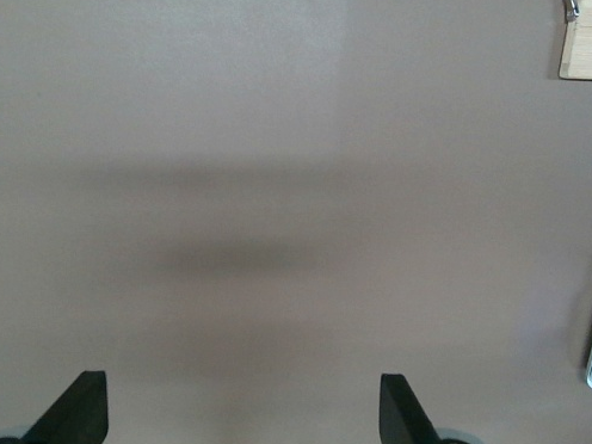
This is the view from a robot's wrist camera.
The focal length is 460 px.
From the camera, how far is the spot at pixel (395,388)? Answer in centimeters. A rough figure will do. 14 cm
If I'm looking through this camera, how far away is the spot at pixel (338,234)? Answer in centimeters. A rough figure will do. 55 cm
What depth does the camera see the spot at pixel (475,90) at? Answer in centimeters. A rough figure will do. 52 cm
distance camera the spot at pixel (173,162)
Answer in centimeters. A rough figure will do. 50 cm
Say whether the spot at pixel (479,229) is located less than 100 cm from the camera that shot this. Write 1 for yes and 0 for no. 1
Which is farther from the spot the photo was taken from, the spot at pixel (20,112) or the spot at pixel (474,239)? The spot at pixel (474,239)
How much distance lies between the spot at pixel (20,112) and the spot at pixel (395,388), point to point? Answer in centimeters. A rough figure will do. 48 cm
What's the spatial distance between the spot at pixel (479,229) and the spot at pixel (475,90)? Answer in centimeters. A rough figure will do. 17 cm
